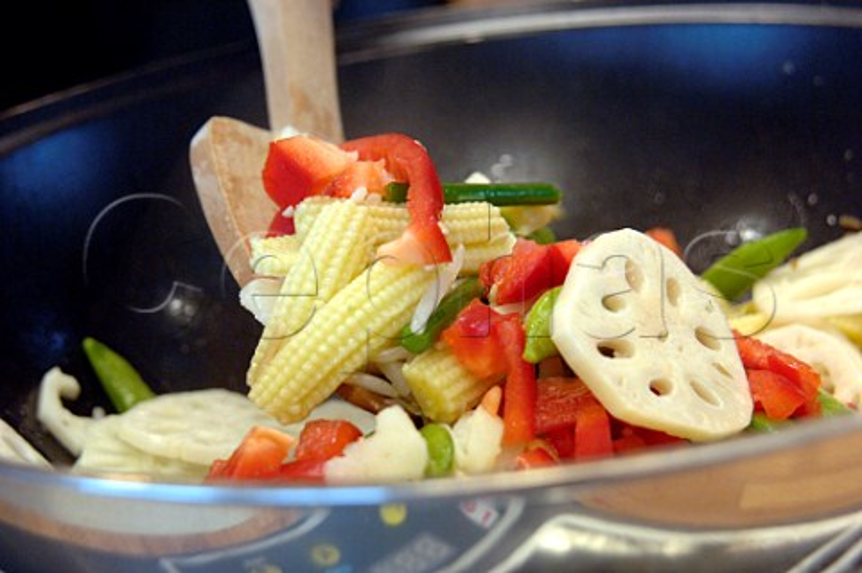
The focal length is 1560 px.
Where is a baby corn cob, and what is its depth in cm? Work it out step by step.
Location: (399, 218)
Endpoints: (295, 214), (507, 225)
Span in the image = √((507 - 295)² + (225 - 214)²) = 212 px
Real span ≈ 6.9 cm
Distance = focal length × real span / span in the image = 1560 × 6.9 / 212 = 50.8 cm
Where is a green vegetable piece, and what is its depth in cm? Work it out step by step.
Location: (487, 193)
Endpoints: (387, 193), (561, 194)
Span in the image = √((561 - 387)² + (194 - 193)²) = 174 px
Real span ≈ 6.3 cm
Distance = focal length × real span / span in the image = 1560 × 6.3 / 174 = 56.5 cm
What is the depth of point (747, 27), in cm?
66.5
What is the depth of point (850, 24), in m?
0.647
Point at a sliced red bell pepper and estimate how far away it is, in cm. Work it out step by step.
Location: (419, 196)
Endpoints: (387, 133), (435, 263)
Span in the image = √((435 - 387)² + (263 - 133)²) = 139 px
Real span ≈ 4.5 cm
Distance = focal length × real span / span in the image = 1560 × 4.5 / 139 = 50.5 cm
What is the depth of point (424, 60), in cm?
67.7
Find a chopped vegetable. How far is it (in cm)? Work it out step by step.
Location: (650, 340)
Endpoints: (579, 254), (730, 433)
Span in the image = √((730 - 579)² + (433 - 254)²) = 234 px
Real span ≈ 7.0 cm
Distance = focal length × real span / span in the image = 1560 × 7.0 / 234 = 46.7 cm
